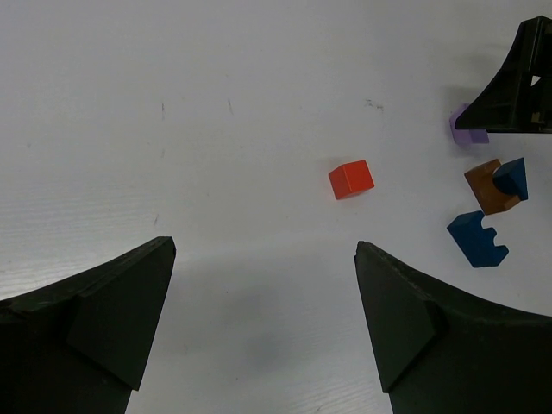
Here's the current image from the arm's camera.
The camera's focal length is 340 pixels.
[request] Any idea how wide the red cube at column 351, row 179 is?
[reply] 0.041 meters
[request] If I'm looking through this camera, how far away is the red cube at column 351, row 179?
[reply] 0.329 meters
